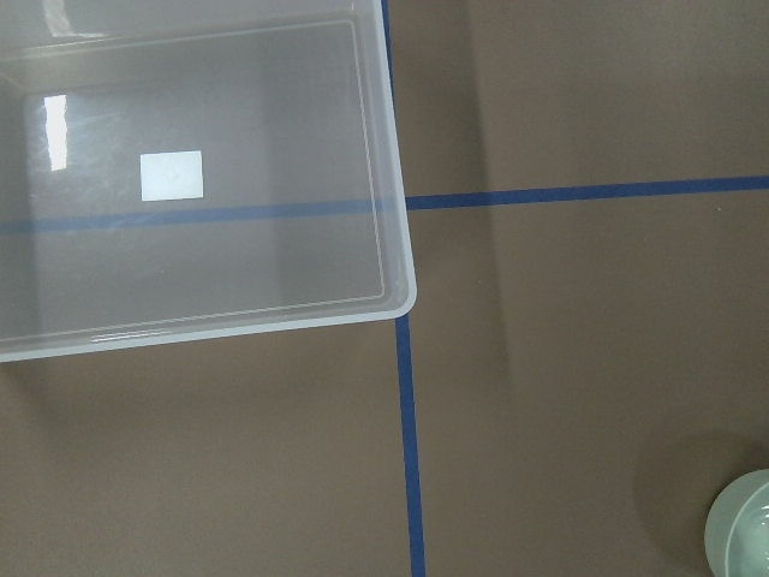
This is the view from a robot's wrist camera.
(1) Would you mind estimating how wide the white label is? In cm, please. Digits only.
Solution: 4.5
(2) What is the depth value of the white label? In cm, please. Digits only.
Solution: 41.1
